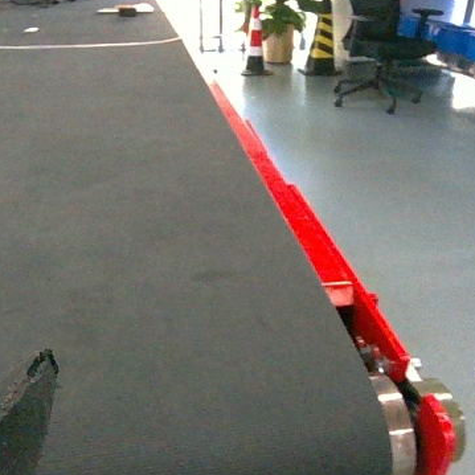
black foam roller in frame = 0.
